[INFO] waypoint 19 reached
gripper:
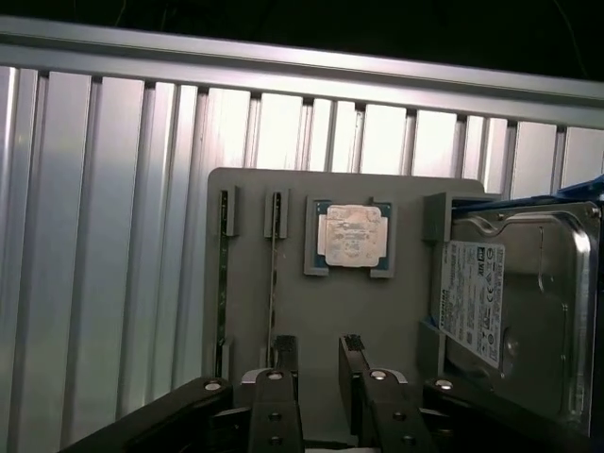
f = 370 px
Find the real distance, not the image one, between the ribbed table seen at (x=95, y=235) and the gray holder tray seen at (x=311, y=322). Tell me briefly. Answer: Roughly 17 centimetres in a straight line.
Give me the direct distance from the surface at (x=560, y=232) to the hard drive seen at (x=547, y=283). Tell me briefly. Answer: 2 centimetres
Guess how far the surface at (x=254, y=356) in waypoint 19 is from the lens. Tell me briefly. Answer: 27 centimetres.
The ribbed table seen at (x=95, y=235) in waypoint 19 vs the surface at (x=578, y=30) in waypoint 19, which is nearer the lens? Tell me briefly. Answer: The ribbed table seen at (x=95, y=235) in waypoint 19 is in front.
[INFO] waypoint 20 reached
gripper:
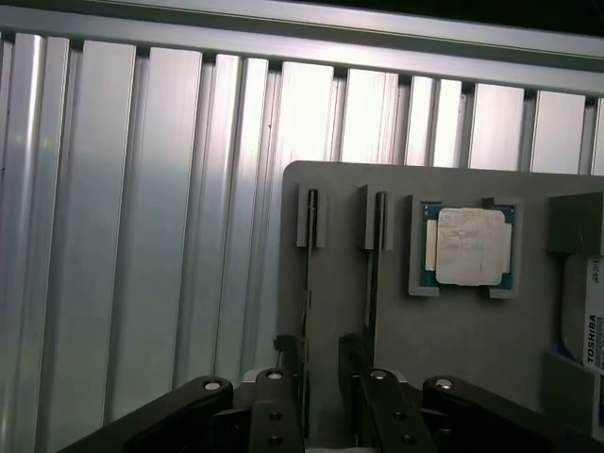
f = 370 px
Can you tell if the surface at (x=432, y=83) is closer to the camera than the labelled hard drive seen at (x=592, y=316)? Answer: No
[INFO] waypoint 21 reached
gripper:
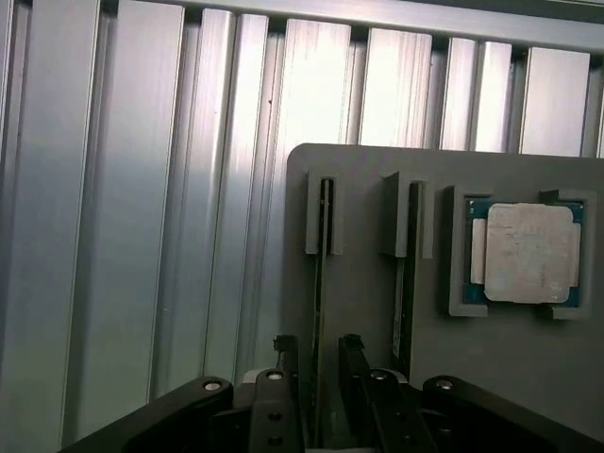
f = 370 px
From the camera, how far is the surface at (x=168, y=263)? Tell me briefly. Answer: It's about 18 centimetres away.
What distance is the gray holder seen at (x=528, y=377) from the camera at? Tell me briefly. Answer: Depth: 17 centimetres.
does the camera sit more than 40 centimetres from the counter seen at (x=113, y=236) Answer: No
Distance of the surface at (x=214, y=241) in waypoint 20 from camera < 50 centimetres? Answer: Yes
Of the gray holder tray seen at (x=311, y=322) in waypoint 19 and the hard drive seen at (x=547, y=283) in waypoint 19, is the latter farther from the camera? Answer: No
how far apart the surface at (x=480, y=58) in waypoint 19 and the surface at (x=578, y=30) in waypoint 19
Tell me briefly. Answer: Estimated: 33 centimetres.
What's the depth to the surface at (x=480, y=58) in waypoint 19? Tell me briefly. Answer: Close to 110 centimetres.
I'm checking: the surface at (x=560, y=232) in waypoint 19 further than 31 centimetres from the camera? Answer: No
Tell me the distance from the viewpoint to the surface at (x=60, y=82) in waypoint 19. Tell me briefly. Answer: It's about 28 centimetres away.
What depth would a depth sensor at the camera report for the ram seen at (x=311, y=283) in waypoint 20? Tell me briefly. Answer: Close to 22 centimetres.
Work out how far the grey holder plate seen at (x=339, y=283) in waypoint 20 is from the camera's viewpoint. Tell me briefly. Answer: Around 22 centimetres.
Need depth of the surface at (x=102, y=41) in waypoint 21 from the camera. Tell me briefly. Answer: Estimated at 18 centimetres.
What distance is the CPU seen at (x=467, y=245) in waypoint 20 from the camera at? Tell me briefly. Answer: Maybe 21 centimetres.
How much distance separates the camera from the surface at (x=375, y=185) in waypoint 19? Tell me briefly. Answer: 28 centimetres.
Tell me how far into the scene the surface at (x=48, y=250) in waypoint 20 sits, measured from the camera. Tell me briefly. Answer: I'd estimate 22 centimetres.
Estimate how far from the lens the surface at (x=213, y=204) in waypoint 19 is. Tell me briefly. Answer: Looks like 27 centimetres.
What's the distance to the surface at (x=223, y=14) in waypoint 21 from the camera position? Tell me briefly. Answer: That's 18 centimetres.
